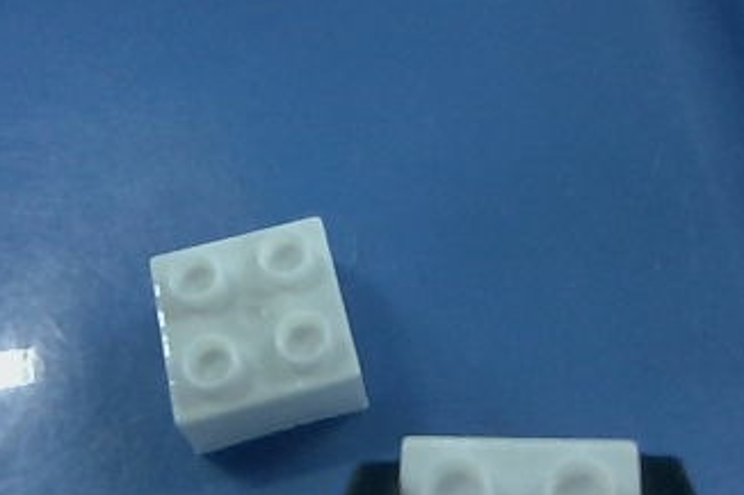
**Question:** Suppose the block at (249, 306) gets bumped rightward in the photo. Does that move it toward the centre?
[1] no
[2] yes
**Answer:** 2

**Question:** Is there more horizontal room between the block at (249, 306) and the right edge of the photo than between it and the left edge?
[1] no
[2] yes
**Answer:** 2

